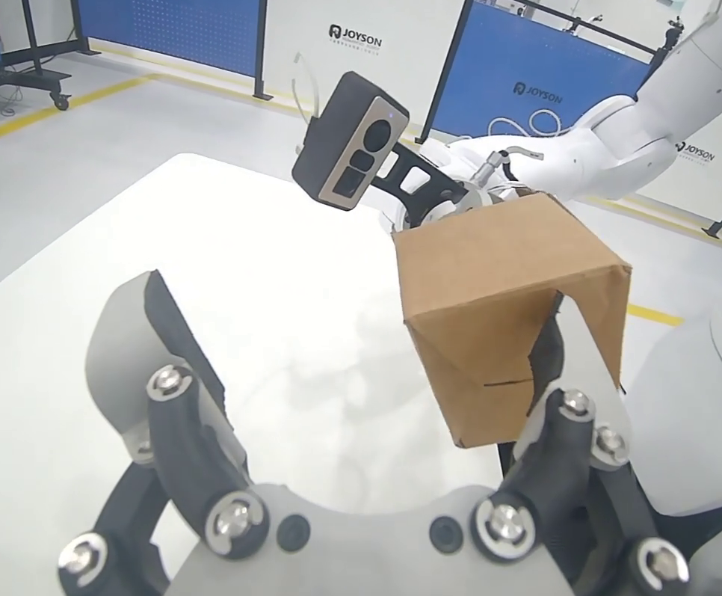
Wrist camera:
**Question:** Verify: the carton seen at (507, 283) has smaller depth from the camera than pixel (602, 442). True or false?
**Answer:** False.

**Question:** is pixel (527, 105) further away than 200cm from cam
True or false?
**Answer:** True.

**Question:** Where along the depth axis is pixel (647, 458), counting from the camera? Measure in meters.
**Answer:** That's 0.389m.

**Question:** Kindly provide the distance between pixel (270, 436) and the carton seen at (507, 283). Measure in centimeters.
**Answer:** 30.0cm

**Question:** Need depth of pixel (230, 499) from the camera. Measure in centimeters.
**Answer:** The camera is 6.4cm from pixel (230, 499).

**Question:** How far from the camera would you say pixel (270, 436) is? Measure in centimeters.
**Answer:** It's 35.6cm away.

